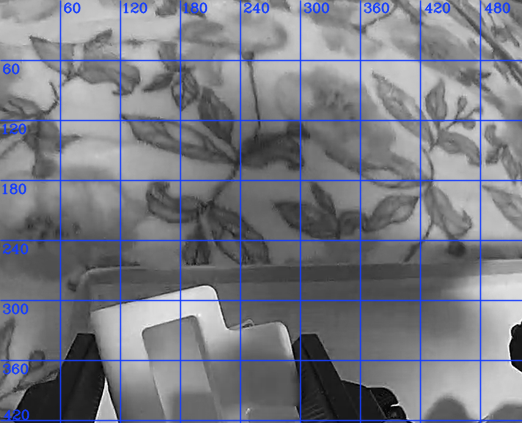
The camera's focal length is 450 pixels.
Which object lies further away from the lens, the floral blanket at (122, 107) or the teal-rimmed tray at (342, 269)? The floral blanket is deeper.
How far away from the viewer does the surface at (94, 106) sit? The surface at (94, 106) sits about 22.2 cm away.
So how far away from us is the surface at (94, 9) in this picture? It's roughly 25.5 cm from the lens.
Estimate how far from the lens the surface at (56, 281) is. Close to 17.8 cm.
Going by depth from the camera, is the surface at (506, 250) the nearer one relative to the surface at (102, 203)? no
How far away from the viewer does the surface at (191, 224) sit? About 20.3 cm.
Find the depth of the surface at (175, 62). 24.3 cm or so.
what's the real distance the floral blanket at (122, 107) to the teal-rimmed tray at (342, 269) Around 13.9 cm, point to point.
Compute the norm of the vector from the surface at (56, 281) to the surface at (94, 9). Just about 18.1 cm.
